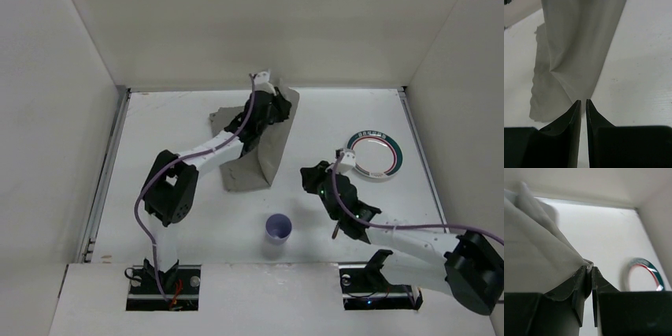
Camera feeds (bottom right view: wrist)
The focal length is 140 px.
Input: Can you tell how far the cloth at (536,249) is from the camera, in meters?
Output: 0.333
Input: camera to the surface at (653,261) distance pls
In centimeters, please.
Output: 55.8
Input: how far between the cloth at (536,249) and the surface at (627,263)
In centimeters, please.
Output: 30.2
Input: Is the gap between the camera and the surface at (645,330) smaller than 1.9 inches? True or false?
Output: True
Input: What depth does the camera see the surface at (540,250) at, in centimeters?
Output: 33.4
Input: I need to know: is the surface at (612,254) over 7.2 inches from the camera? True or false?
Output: True
